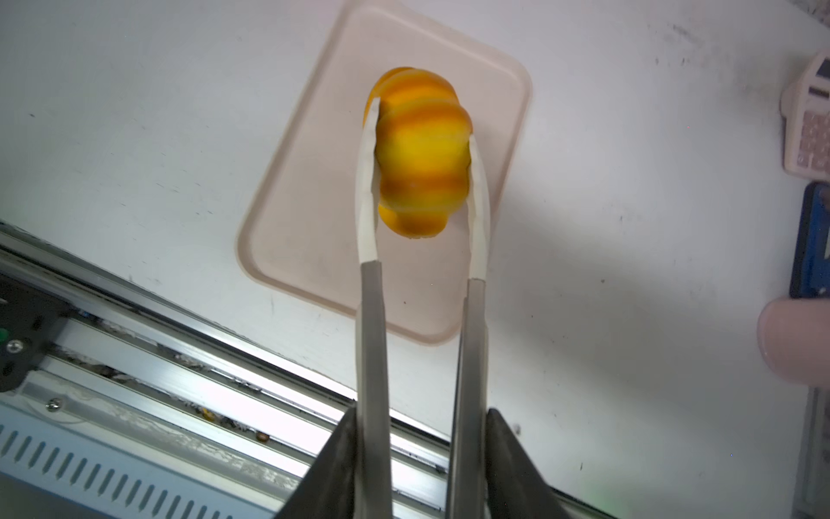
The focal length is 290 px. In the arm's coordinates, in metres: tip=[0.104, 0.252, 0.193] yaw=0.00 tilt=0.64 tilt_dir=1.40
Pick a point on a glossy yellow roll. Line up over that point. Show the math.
Glossy yellow roll: at (421, 148)
Spot straight below the gripper: (393, 349)
Error right in the picture: about 0.003 m
Error up in the picture: about 0.101 m
Picture right, in the arm's axes = (cos(yaw), sin(yaw)) = (cos(0.00), sin(0.00)) = (1.000, 0.000)
Picture up, in the arm's axes = (-sin(yaw), cos(yaw)) = (0.000, 1.000)
Move = error right * picture right + error up * picture up = 0.003 * (1.000, 0.000) + 0.101 * (0.000, 1.000) = (0.003, 0.101) m
New position = tip + move = (0.104, 0.252) + (0.003, 0.101) = (0.107, 0.353) m
Length of the move = sqrt(0.003^2 + 0.101^2) = 0.101 m
Already lined up (within 0.02 m)? 0.101 >= 0.02, so no
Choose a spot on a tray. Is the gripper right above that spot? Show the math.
Tray: at (305, 201)
Spot straight below the gripper: (393, 349)
Error right in the picture: about -0.088 m
Error up in the picture: about 0.130 m
Picture right, in the arm's axes = (cos(yaw), sin(yaw)) = (cos(0.00), sin(0.00)) = (1.000, 0.000)
Picture up, in the arm's axes = (-sin(yaw), cos(yaw)) = (0.000, 1.000)
Move = error right * picture right + error up * picture up = -0.088 * (1.000, 0.000) + 0.130 * (0.000, 1.000) = (-0.088, 0.130) m
New position = tip + move = (0.104, 0.252) + (-0.088, 0.130) = (0.016, 0.382) m
Length of the move = sqrt((-0.088)^2 + 0.130^2) = 0.157 m
Lined up (within 0.02 m)? 0.157 >= 0.02, so no
